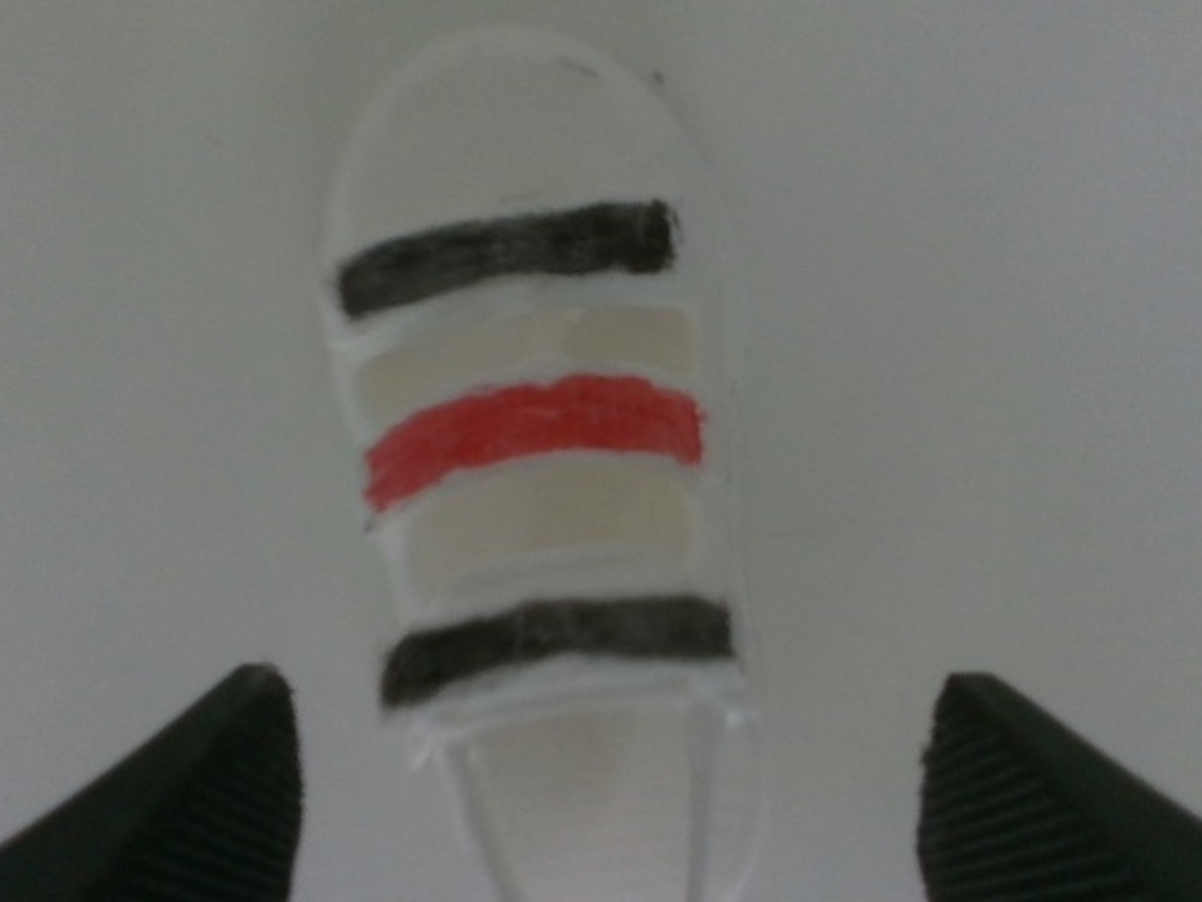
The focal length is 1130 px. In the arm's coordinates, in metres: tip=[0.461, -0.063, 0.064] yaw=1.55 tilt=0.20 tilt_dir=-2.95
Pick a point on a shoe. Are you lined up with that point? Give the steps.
Shoe: pixel (537, 477)
Going straight down, the gripper lands at: (602, 642)
Error right in the image ≈ -0.009 m
Error up in the image ≈ 0.023 m
Image right, in the arm's axes = (cos(yaw), sin(yaw)) = (cos(1.55), sin(1.55)) = (0.021, 1.000)
Image up, in the arm's axes = (-sin(yaw), cos(yaw)) = (-1.000, 0.021)
Move = error right × image right + error up × image up = -0.009 × (0.021, 1.000) + 0.023 × (-1.000, 0.021) = (-0.023, -0.009) m
Goal = tip + move = (0.461, -0.063) + (-0.023, -0.009) = (0.438, -0.072) m
Length of the move = √((-0.023)² + (-0.009)²) = 0.025 m
Lined up (within 0.02 m)? 0.025 ≥ 0.02, so no
